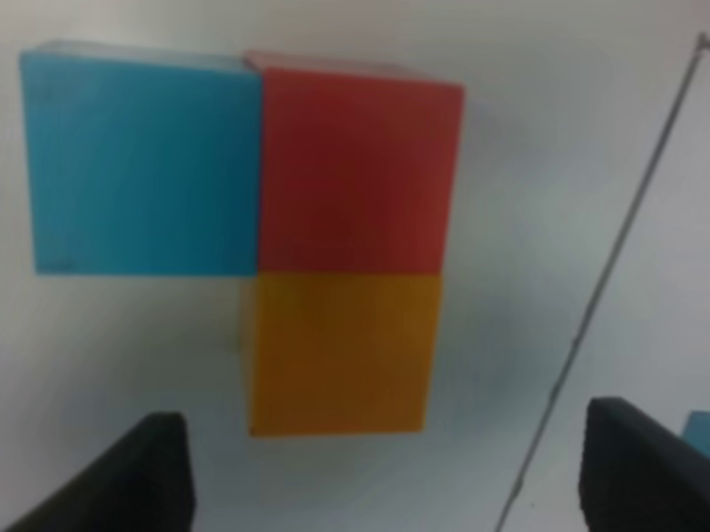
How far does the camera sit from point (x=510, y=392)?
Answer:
Its depth is about 227 mm.
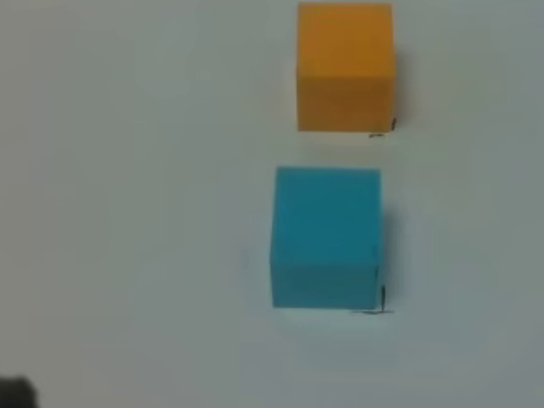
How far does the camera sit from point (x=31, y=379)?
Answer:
Its depth is about 385 mm.
